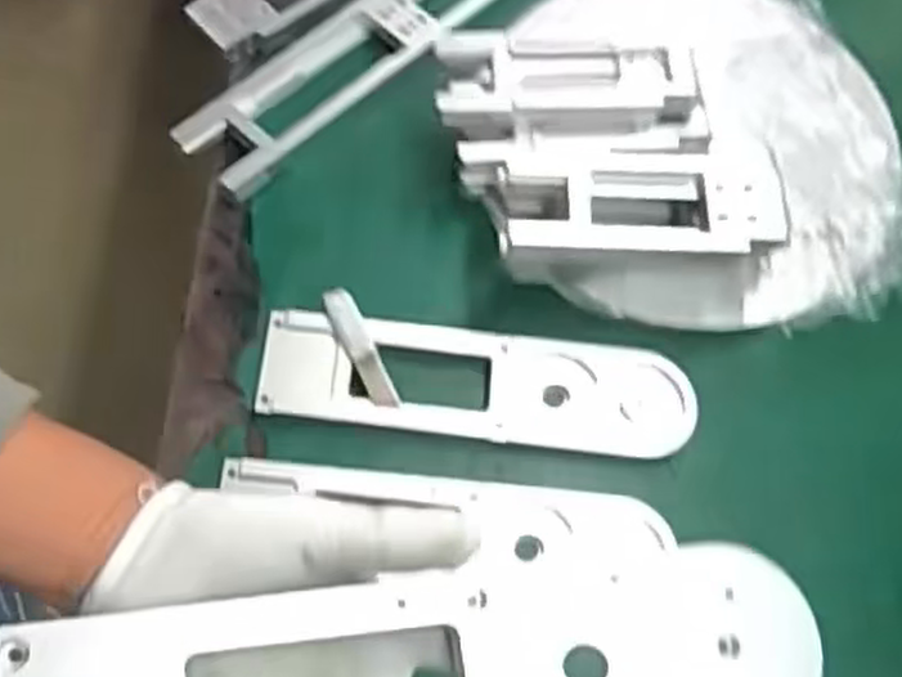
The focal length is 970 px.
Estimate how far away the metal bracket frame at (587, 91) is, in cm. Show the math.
Edge pixels: (438, 91), (701, 91)
Actual size ≈ 20.0 cm
Apparent size = 701 - 438 = 263 px
Depth = focal length * actual size / apparent size = 970 * 20.0 / 263 = 73.8 cm
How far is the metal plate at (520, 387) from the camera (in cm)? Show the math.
Edge pixels: (262, 359), (698, 412)
Actual size ≈ 31.6 cm
Apparent size = sqrt((698 - 262)^2 + (412 - 359)^2) = 439 px
Depth = focal length * actual size / apparent size = 970 * 31.6 / 439 = 69.8 cm
